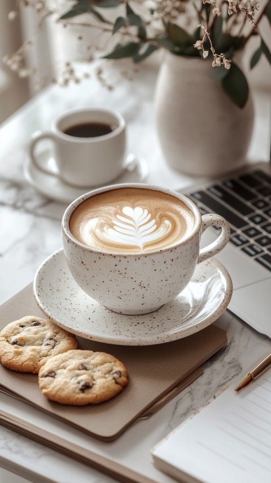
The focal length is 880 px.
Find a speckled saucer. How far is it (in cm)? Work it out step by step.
Position in the image: (131, 327)
Opposite edges: (36, 302), (224, 309)
Size in pixels = sqrt((224 - 36)^2 + (309 - 302)^2) = 188 px
True size: about 15.7 cm
Distance from the camera = focal length * true size / size in pixels = 880 * 15.7 / 188 = 73.5 cm
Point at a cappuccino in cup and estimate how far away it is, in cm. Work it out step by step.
Position in the image: (136, 244)
Opposite edges: (64, 250), (228, 238)
Size in pixels = sqrt((228 - 64)^2 + (250 - 238)^2) = 164 px
True size: about 13.5 cm
Distance from the camera = focal length * true size / size in pixels = 880 * 13.5 / 164 = 72.4 cm
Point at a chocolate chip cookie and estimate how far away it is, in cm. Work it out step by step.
Position in the image: (82, 377)
Opposite edges: (38, 380), (127, 375)
Size in pixels = sqrt((127 - 38)^2 + (380 - 375)^2) = 89 px
True size: about 6.8 cm
Distance from the camera = focal length * true size / size in pixels = 880 * 6.8 / 89 = 67.2 cm
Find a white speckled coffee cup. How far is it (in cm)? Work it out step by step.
Position in the image: (139, 268)
Opposite edges: (73, 275), (225, 244)
Size in pixels = sqrt((225 - 73)^2 + (275 - 244)^2) = 155 px
True size: about 12.4 cm
Distance from the camera = focal length * true size / size in pixels = 880 * 12.4 / 155 = 70.4 cm
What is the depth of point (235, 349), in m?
0.73
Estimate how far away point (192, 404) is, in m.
0.68
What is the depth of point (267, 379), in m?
0.70
